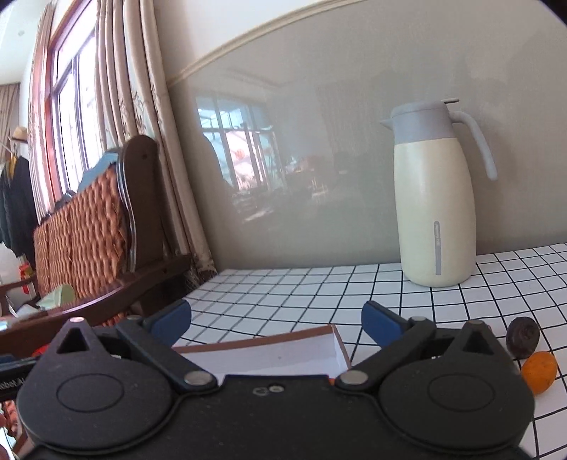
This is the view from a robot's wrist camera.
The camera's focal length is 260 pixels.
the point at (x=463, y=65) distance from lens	0.314 m
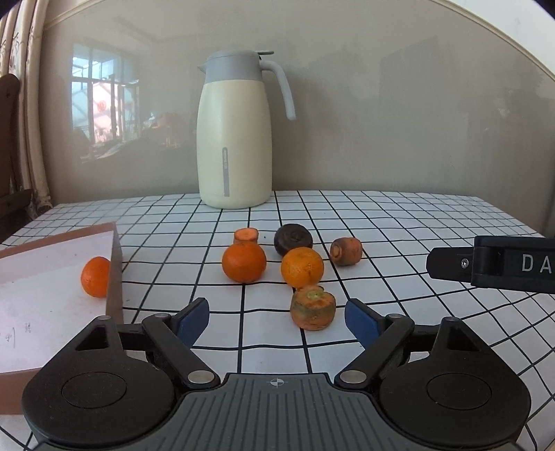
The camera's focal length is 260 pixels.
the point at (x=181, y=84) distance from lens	0.445 m
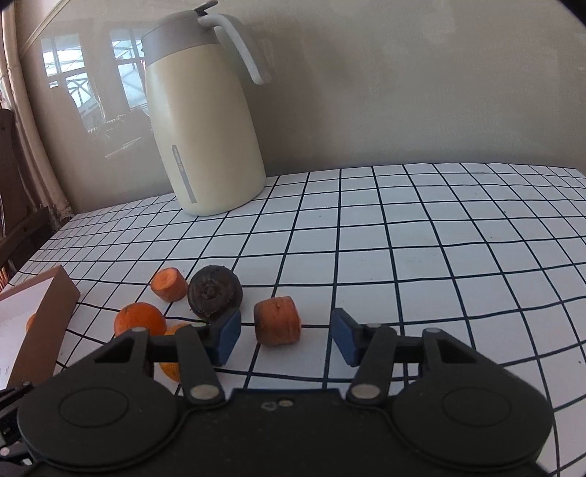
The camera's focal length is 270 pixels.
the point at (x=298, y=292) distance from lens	0.206 m
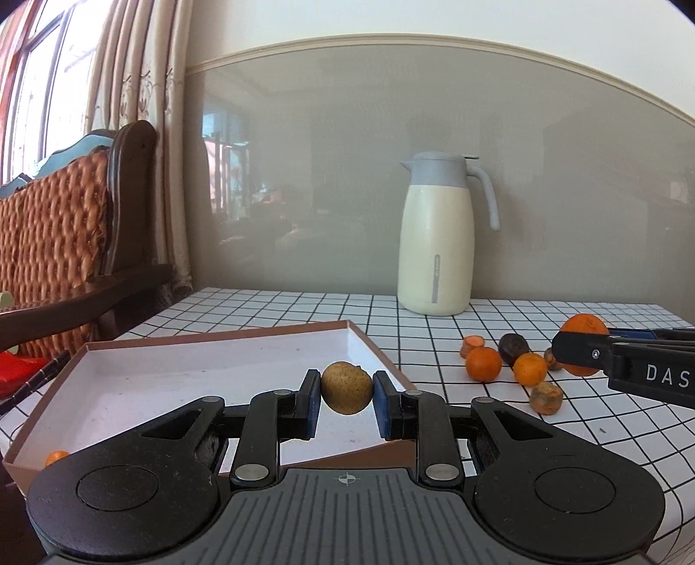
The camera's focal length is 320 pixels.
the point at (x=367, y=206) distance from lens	0.628 m
